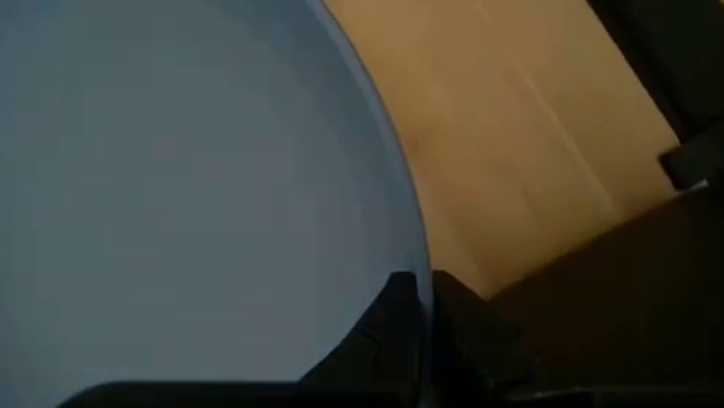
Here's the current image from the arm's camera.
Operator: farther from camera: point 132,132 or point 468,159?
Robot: point 468,159
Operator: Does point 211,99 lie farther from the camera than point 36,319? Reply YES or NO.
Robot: NO
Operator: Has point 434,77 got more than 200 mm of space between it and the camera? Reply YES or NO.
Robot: YES
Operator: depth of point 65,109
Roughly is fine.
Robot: approximately 142 mm
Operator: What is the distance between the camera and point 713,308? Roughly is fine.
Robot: approximately 148 mm
